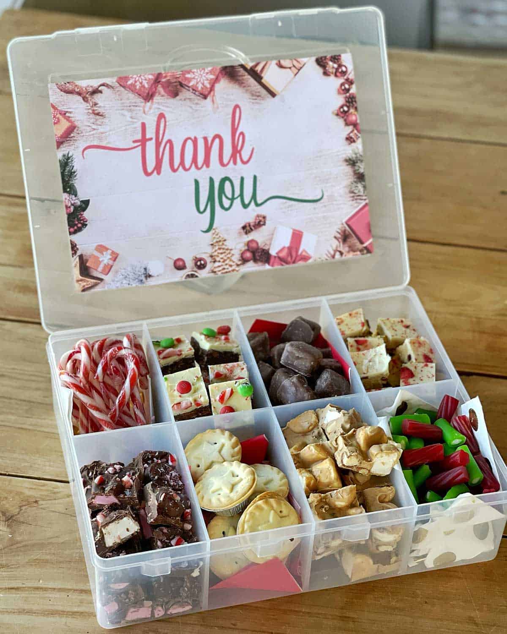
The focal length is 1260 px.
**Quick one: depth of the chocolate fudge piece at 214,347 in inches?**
40.3

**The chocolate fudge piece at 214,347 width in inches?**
1.6

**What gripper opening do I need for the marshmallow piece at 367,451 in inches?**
1.8

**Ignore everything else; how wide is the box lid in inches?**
12.3

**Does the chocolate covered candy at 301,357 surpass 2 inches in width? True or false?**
False.

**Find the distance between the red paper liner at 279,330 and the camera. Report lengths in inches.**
42.3

